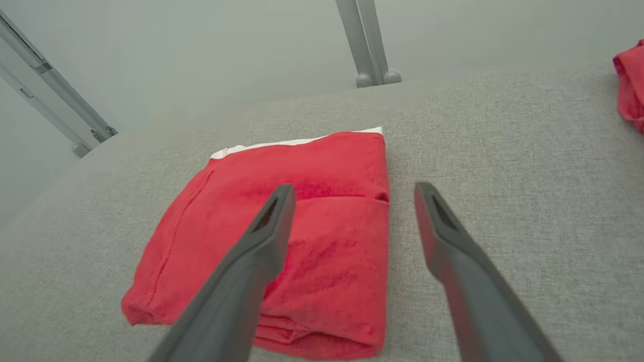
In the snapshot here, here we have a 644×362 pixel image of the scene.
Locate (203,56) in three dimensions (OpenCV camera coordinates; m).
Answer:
(-0.315, -0.334, 0.799)

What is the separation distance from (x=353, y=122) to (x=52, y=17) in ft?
3.454

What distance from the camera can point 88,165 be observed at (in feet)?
1.731

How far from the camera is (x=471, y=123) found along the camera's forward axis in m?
0.257

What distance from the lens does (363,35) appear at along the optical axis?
627 mm

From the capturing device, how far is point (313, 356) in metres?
0.167

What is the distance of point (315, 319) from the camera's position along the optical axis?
149mm

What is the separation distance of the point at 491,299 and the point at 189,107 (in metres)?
1.044

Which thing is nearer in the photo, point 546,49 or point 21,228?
point 21,228

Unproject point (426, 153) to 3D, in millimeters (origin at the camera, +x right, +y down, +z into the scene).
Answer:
(90, -23, 248)

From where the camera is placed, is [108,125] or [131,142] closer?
[131,142]

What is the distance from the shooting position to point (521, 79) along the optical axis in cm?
28.7

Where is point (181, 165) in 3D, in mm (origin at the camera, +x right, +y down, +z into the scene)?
(-175, -19, 384)

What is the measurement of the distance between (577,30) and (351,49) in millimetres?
438

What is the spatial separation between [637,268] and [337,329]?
16.1 cm

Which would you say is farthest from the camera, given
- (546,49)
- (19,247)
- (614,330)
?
(546,49)

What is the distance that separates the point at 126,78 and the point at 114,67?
42mm

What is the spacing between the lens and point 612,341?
0.127 metres

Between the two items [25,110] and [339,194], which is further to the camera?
[25,110]

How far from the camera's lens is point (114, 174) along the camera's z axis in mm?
446

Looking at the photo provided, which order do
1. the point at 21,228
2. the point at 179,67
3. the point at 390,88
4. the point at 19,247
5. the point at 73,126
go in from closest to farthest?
1. the point at 390,88
2. the point at 19,247
3. the point at 21,228
4. the point at 179,67
5. the point at 73,126

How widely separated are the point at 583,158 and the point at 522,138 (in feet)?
0.142

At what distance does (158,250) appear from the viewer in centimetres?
19.7
